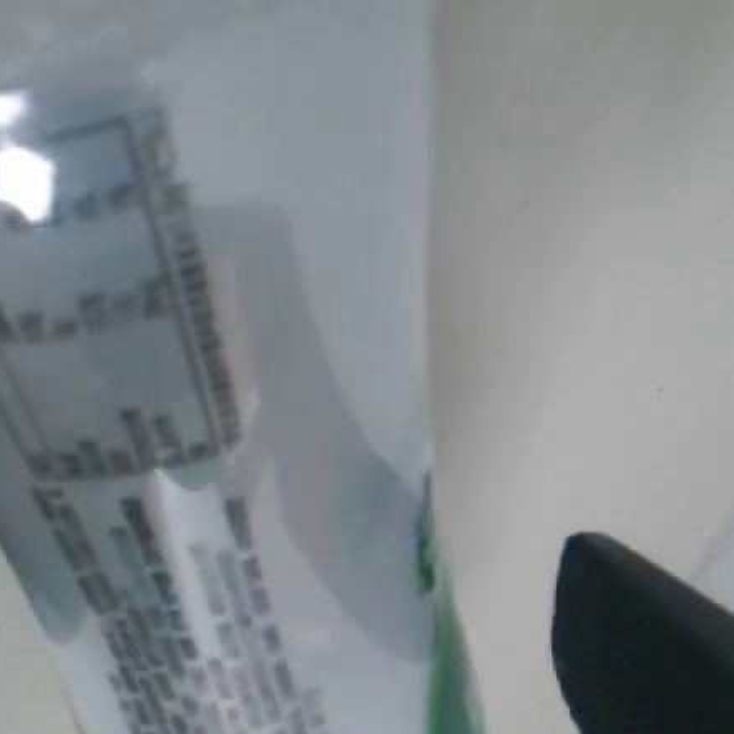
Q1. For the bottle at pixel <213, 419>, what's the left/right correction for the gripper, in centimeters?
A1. 0.6 left

